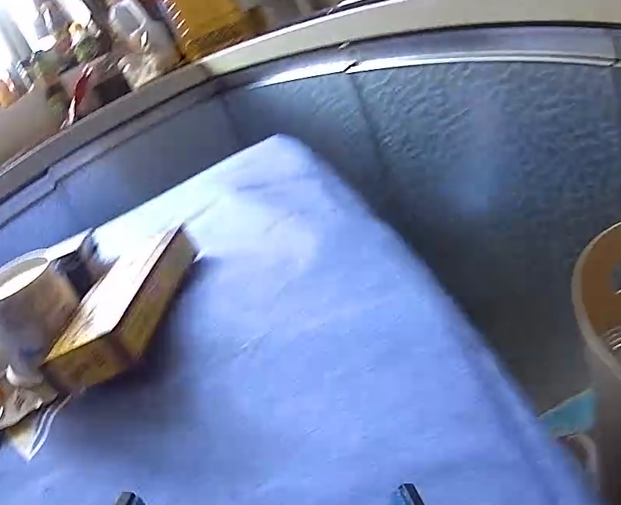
> What's the camera's distance to the spot at pixel (229, 109)? Tell me briefly.
95.9 cm or so.
> What's the camera's distance to the spot at pixel (383, 119)? Tell me briefly.
65.7 cm or so.
> What's the camera's distance to the spot at pixel (85, 288)? Tell me briefly.
28.5 cm or so.
> What's the camera's distance to the spot at pixel (550, 151)? Tell me briefly.
47.3 cm or so.
> What's the camera's distance to the spot at pixel (510, 454)? Tell me briefly.
11.8 cm or so.
> What's the camera's distance to the spot at pixel (596, 198)? Tell me briefly.
45.1 cm or so.
> I want to know how far the spot at pixel (282, 9) is from the camera. Tell me briefly.
112.2 cm from the camera.
